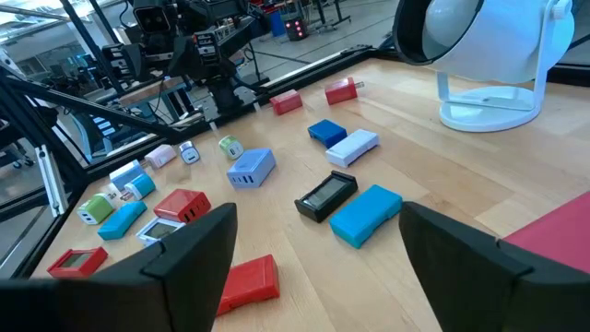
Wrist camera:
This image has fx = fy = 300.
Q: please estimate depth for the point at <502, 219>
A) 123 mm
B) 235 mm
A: B
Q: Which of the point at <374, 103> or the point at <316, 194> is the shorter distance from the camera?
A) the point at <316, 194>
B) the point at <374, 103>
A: A
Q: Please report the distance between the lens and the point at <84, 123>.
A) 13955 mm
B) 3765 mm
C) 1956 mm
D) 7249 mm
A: C
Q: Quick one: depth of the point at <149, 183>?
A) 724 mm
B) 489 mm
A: B
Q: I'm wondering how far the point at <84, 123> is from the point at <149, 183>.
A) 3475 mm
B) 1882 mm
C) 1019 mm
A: B
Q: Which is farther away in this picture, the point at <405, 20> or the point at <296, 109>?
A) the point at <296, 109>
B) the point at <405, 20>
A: A
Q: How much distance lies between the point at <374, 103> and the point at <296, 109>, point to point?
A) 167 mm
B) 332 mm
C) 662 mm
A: A
